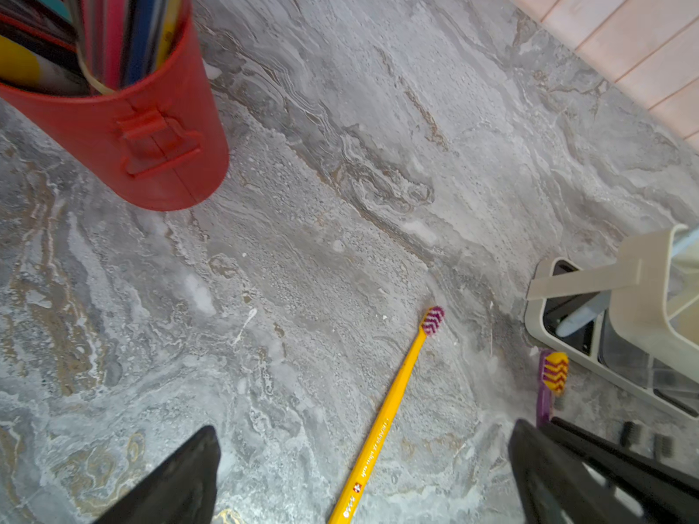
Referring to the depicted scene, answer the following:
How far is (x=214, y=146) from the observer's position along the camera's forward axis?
20.6 cm

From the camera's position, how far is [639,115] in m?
0.38

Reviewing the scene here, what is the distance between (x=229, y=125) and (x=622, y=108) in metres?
0.48

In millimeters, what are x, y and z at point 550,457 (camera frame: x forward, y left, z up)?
(71, -52, -47)

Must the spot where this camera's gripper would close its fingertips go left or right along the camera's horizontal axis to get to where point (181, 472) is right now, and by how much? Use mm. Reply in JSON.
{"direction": "left", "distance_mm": 48}

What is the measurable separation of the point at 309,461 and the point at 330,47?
34.2 centimetres

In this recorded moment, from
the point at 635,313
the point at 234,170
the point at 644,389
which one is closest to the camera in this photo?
the point at 635,313

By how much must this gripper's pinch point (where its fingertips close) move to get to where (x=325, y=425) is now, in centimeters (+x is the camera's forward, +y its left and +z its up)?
(13.1, 2.3, -6.6)

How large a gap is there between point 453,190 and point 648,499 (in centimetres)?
24.2

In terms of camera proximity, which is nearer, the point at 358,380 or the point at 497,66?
the point at 358,380

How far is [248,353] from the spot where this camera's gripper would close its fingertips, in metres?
0.15

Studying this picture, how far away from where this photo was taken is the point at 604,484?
0.636ft

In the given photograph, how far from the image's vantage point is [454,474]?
238 mm

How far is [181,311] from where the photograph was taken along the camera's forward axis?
0.719ft

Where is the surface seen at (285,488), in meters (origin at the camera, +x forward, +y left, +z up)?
(0.211, 0.045, -0.153)

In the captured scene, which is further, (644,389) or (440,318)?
(644,389)

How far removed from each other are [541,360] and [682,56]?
418 millimetres

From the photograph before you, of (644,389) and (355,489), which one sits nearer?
(355,489)

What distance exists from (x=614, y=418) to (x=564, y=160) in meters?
0.27

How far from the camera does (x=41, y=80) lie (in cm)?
13.9

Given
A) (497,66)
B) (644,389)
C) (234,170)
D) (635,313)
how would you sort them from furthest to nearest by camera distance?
1. (497,66)
2. (644,389)
3. (234,170)
4. (635,313)

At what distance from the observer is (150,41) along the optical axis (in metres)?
0.13

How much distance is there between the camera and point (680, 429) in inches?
11.80

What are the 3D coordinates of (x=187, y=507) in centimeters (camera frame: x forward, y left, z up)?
(7.9, 4.3, -6.2)

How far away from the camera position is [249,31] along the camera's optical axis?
0.900 feet

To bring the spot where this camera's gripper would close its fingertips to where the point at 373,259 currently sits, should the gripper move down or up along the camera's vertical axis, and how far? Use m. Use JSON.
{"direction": "up", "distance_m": 0.054}

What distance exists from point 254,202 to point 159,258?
0.08 metres
